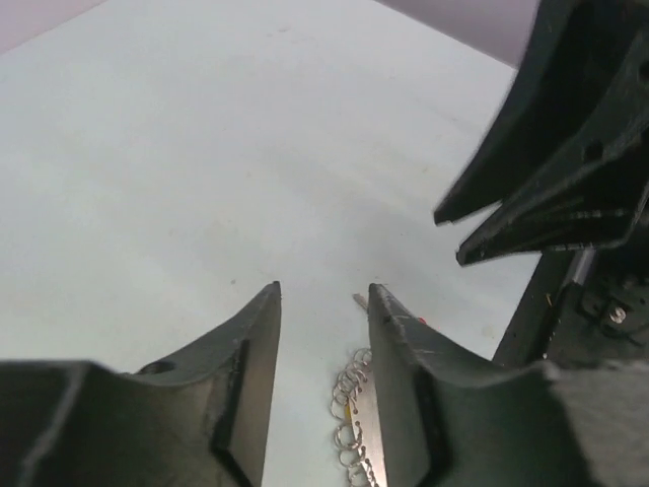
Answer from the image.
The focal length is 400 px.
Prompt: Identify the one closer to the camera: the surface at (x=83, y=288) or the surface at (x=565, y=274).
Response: the surface at (x=83, y=288)

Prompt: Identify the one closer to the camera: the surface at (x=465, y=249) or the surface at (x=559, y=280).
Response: the surface at (x=465, y=249)

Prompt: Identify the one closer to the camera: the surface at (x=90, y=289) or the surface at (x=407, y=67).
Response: the surface at (x=90, y=289)

